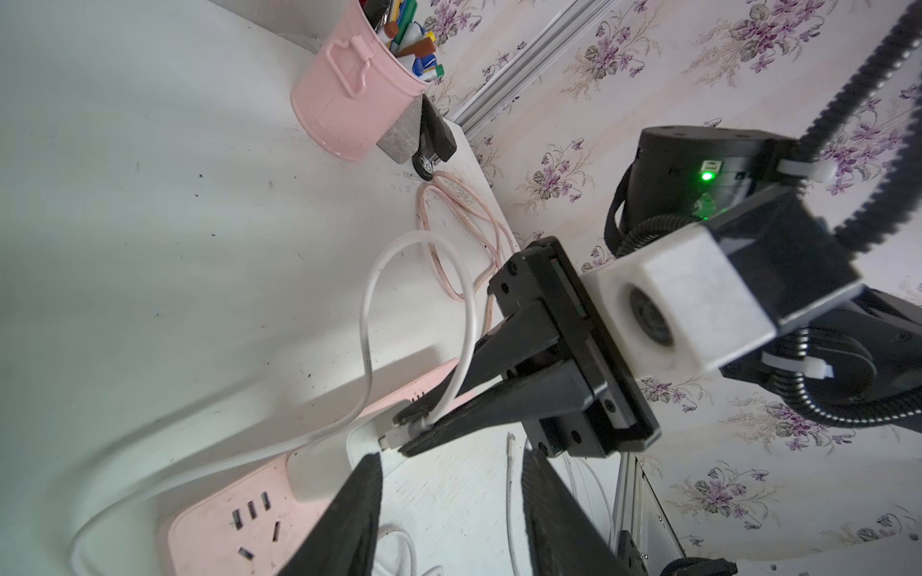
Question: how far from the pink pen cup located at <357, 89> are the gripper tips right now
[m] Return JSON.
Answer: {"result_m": 0.306}

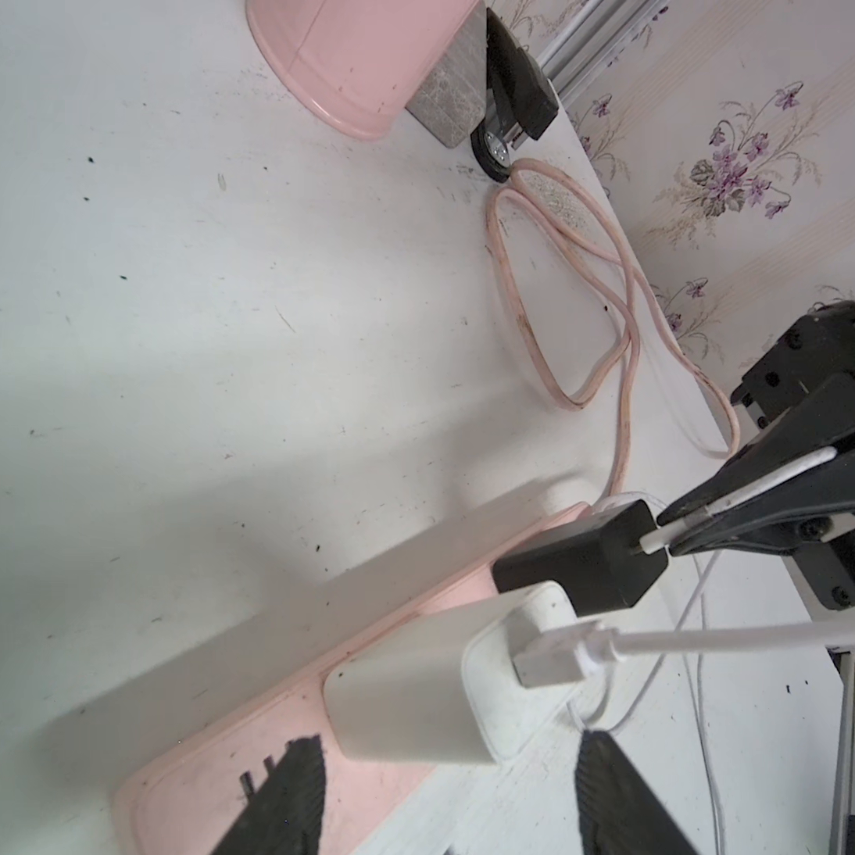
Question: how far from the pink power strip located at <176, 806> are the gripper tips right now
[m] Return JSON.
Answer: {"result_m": 0.070}

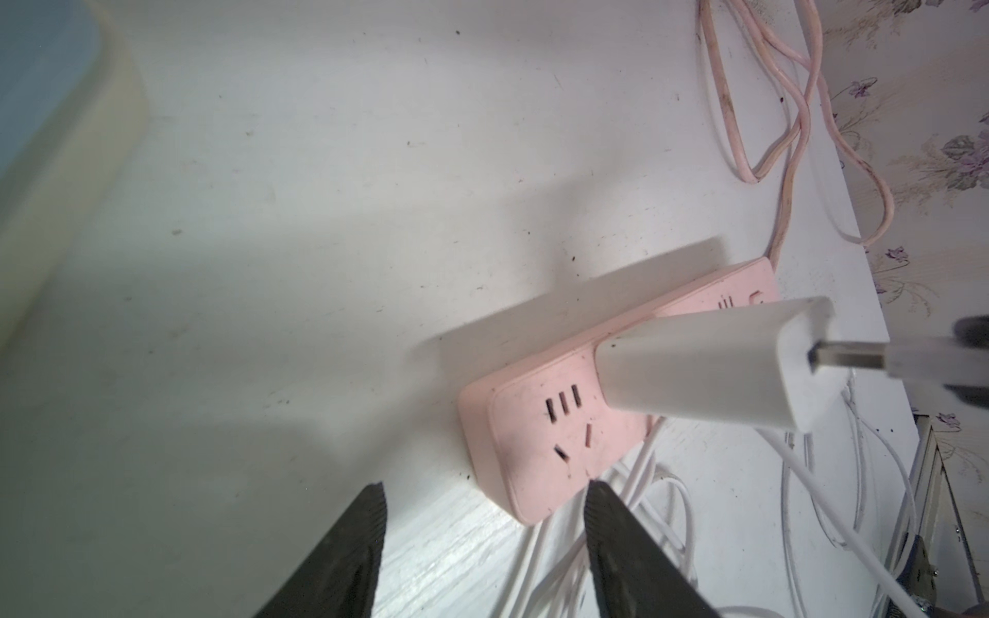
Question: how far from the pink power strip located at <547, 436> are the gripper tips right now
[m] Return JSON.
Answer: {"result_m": 0.031}

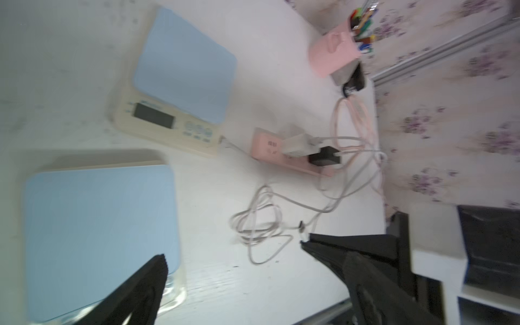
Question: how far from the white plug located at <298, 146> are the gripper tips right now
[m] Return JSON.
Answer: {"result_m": 0.245}

